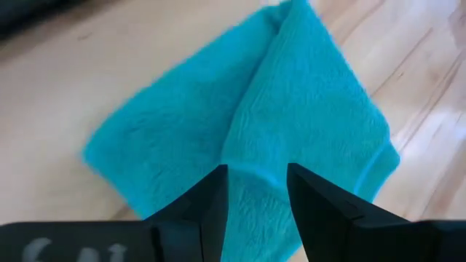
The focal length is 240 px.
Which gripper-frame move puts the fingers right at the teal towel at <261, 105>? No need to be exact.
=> 1cm to the right, 2cm up, 5cm forward
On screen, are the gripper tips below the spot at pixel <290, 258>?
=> no
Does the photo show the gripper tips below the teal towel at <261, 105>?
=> yes
